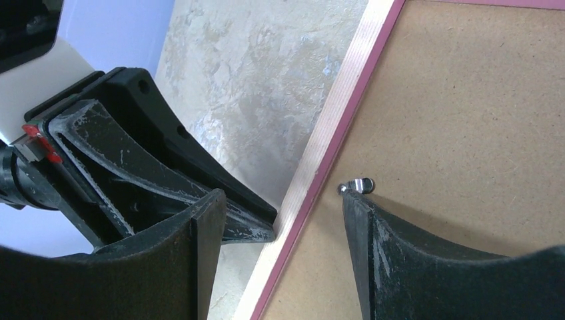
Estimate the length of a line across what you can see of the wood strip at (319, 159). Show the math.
Real size ≈ 1.7 cm
Edge pixels: (305, 153), (331, 164)
Size in pixels = √((331 - 305)² + (164 - 153)²) = 28 px
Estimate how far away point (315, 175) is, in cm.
16.5
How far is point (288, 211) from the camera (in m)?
0.178
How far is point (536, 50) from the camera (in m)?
0.102
